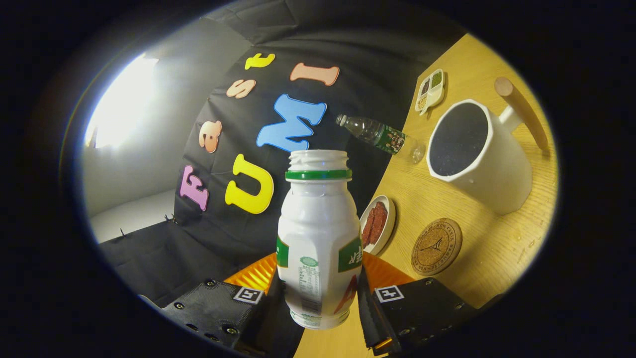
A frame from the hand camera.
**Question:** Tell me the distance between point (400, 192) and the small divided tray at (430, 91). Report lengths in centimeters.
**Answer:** 32.7 centimetres

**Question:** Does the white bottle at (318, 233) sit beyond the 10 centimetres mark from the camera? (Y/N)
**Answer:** N

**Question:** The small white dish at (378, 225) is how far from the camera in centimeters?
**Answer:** 30.5 centimetres

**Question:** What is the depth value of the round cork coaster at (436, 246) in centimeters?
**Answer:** 12.6 centimetres

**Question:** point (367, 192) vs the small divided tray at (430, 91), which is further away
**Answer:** point (367, 192)

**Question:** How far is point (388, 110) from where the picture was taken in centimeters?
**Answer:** 68.2 centimetres

